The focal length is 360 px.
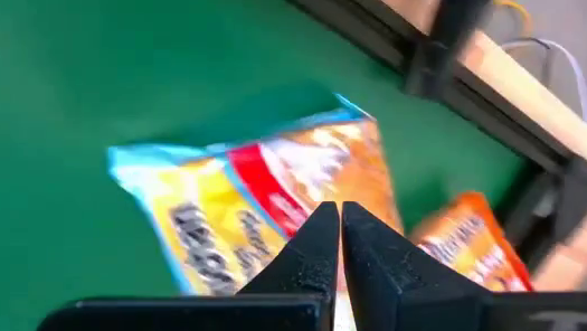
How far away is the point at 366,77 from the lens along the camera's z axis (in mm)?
182

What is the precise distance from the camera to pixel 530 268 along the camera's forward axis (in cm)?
27.5

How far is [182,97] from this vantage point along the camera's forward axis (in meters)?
0.161

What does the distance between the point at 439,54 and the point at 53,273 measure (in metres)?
0.210

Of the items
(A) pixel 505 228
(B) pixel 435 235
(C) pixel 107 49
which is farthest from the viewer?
(A) pixel 505 228

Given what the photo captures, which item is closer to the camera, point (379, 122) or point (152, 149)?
point (152, 149)

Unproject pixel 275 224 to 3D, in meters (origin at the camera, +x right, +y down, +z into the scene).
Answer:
(-0.008, 0.026, 0.163)

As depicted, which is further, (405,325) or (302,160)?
(302,160)

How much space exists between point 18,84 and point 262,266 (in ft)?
0.405

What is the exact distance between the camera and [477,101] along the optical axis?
0.636ft

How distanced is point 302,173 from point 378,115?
63mm

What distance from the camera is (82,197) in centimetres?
16.6

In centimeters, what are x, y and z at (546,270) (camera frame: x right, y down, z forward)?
(22.5, 9.3, 30.9)

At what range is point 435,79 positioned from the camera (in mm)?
167

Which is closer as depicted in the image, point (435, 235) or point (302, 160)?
point (302, 160)

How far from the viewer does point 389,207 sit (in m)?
0.176

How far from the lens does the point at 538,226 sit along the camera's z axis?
26.3cm

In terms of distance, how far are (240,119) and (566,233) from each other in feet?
0.854

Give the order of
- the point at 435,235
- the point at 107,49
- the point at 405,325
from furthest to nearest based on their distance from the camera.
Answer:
the point at 435,235 > the point at 107,49 > the point at 405,325

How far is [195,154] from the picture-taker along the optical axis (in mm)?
160

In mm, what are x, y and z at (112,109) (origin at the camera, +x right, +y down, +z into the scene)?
(-76, -24, 154)

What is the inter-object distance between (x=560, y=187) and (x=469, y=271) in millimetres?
99

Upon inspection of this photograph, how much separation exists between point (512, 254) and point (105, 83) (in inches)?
9.48
